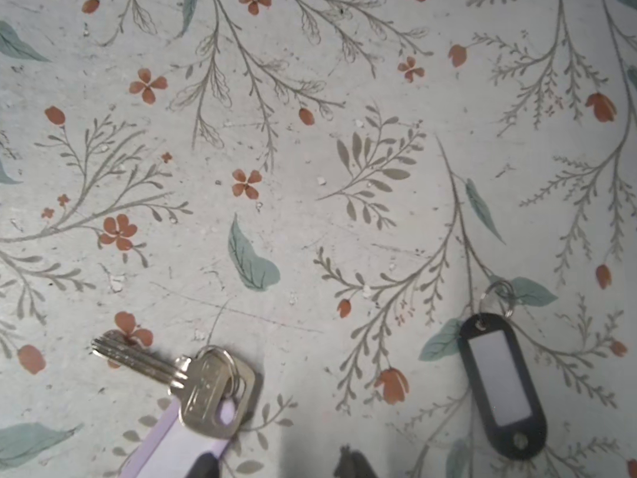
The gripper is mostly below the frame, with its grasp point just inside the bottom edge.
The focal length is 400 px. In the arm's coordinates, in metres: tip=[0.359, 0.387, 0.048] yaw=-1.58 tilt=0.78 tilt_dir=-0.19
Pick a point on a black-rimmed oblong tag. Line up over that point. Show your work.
Black-rimmed oblong tag: at (494, 362)
Where the gripper would land: (258, 448)
Error right in the picture ~ 0.086 m
Error up in the picture ~ 0.025 m
Picture right, in the arm's axes = (cos(yaw), sin(yaw)) = (cos(-1.58), sin(-1.58)) = (-0.009, -1.000)
Picture up, in the arm's axes = (-sin(yaw), cos(yaw)) = (1.000, -0.009)
Move = error right * picture right + error up * picture up = 0.086 * (-0.009, -1.000) + 0.025 * (1.000, -0.009) = (0.024, -0.086) m
Goal = tip + move = (0.359, 0.387) + (0.024, -0.086) = (0.383, 0.301) m
Length of the move = sqrt(0.024**2 + (-0.086)**2) = 0.089 m
Lined up already (within 0.02 m)? 0.089 >= 0.02, so no
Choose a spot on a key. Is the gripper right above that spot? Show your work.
Key: at (207, 379)
Where the gripper would land: (258, 448)
Error right in the picture ~ -0.018 m
Error up in the picture ~ 0.021 m
Picture right, in the arm's axes = (cos(yaw), sin(yaw)) = (cos(-1.58), sin(-1.58)) = (-0.009, -1.000)
Picture up, in the arm's axes = (-sin(yaw), cos(yaw)) = (1.000, -0.009)
Move = error right * picture right + error up * picture up = -0.018 * (-0.009, -1.000) + 0.021 * (1.000, -0.009) = (0.021, 0.018) m
Goal = tip + move = (0.359, 0.387) + (0.021, 0.018) = (0.380, 0.405) m
Length of the move = sqrt(0.021**2 + 0.018**2) = 0.028 m
Lined up (within 0.02 m)? 0.028 >= 0.02, so no
